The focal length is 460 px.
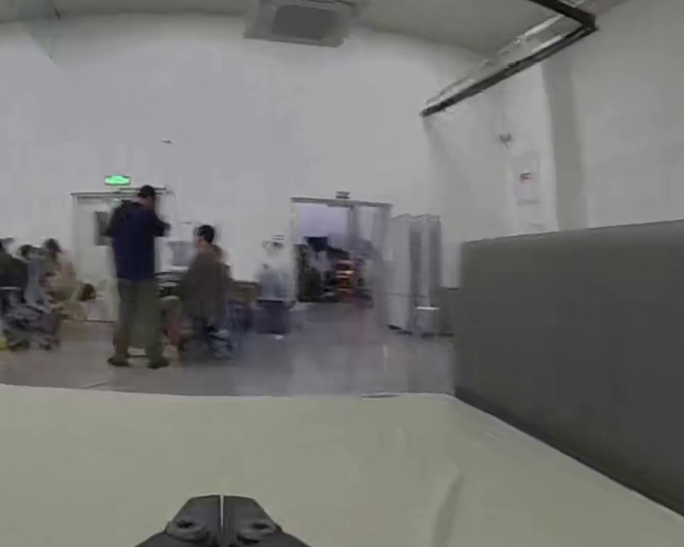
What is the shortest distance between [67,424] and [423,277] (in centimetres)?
628.2

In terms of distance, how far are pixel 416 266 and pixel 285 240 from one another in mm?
2094

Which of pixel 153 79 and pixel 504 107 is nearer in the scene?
pixel 153 79

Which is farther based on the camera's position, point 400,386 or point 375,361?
point 375,361

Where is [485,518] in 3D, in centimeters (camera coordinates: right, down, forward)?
(26.1, 39.6, 69.4)

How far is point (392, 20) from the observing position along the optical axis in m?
7.46

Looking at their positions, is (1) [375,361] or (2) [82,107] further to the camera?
(2) [82,107]

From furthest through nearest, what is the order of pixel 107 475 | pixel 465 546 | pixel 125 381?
pixel 125 381 > pixel 107 475 > pixel 465 546

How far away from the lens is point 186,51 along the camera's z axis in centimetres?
678.6

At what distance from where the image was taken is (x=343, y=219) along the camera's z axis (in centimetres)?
799.2

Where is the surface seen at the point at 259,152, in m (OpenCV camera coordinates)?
(-1.267, -1.950, 7.203)

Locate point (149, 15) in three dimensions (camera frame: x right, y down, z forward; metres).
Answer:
(-2.982, -4.464, 6.557)

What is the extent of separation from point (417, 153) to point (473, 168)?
3.854 ft

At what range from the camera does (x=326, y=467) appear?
2.913ft

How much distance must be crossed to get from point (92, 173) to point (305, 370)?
4.76m

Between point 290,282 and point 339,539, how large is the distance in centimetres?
674.0

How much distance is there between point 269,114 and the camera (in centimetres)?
724.5

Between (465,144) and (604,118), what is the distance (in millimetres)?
2636

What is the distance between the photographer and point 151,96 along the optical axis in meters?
6.63

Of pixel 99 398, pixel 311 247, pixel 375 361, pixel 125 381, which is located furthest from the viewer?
pixel 311 247

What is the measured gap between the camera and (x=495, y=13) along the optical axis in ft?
22.94

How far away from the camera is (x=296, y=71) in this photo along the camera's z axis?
7384mm

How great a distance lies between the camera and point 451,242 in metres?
8.25
